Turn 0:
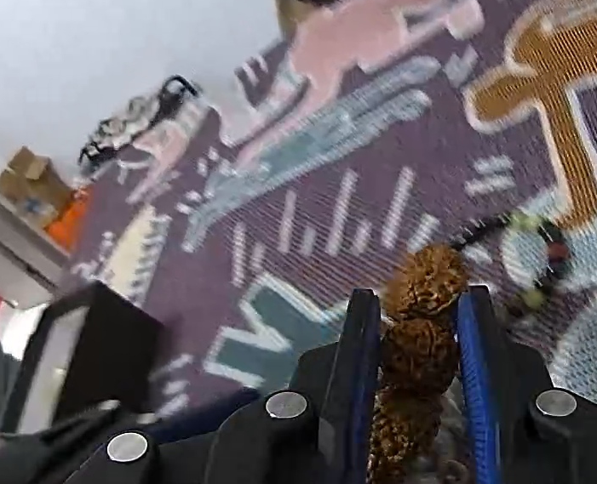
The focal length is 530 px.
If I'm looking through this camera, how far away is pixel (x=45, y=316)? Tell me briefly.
Approximately 395 millimetres.

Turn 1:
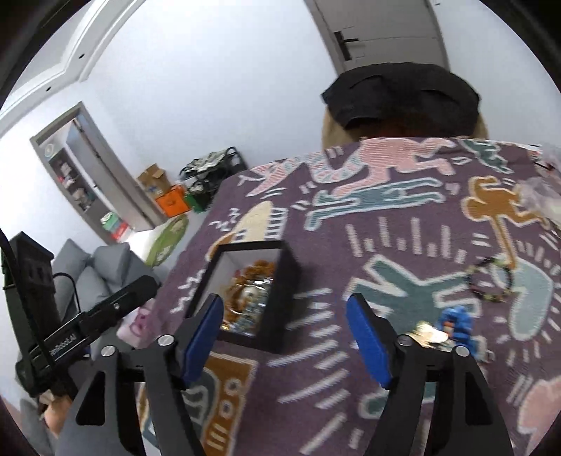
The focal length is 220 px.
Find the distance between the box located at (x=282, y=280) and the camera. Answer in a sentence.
The depth is 228 millimetres.

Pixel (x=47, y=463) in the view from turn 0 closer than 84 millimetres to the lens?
Nope

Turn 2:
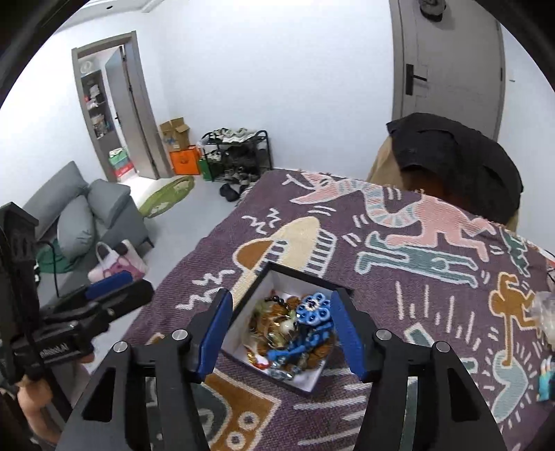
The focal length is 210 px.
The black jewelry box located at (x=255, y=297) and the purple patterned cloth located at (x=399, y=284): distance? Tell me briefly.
Close to 198 millimetres.

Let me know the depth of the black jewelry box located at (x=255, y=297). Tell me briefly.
236 millimetres from the camera.

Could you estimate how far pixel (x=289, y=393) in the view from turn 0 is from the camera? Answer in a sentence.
Its depth is about 87 millimetres.

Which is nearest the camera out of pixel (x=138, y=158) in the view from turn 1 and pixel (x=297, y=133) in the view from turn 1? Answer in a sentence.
It looks like pixel (x=297, y=133) in the view from turn 1 is nearer.

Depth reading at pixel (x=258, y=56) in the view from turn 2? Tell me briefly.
1233 millimetres or so.

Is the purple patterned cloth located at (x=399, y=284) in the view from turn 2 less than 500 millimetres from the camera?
Yep

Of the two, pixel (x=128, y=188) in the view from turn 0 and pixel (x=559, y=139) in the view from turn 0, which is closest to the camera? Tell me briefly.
pixel (x=559, y=139) in the view from turn 0

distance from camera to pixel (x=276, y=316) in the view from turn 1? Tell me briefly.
Around 210 millimetres.

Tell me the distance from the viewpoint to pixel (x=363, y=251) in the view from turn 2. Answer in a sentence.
Pixel (x=363, y=251) in the view from turn 2 sits about 316 millimetres away.

